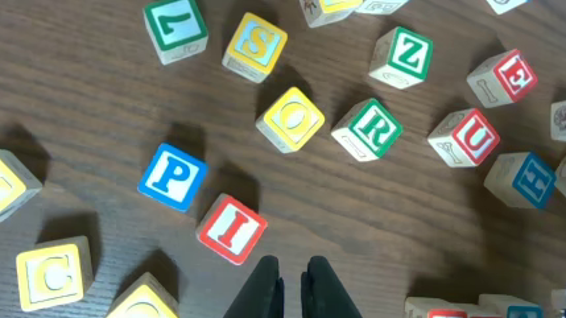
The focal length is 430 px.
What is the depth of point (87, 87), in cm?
26.3
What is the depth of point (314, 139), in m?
0.296
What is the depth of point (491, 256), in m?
0.322
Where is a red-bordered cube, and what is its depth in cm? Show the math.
Pixel: (230, 230)
Opposite edges: (207, 213), (254, 245)
Span in the image = √((254 − 207)² + (245 − 213)²) = 57 px
Actual span ≈ 3.3 cm
Depth = focal length × actual span ÷ span in the image = 430 × 3.3 ÷ 57 = 24.9 cm
